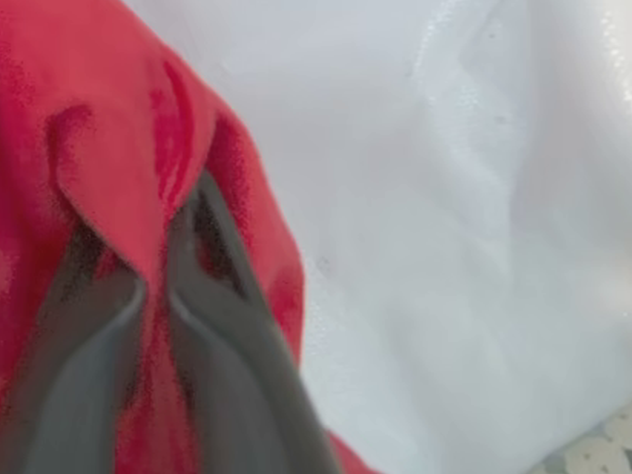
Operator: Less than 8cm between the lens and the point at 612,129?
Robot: No.
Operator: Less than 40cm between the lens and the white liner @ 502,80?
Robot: Yes.
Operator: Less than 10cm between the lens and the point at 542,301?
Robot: No.
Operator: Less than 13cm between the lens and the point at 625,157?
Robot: No.
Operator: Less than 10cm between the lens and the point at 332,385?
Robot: No.
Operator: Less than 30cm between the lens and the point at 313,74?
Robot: Yes.
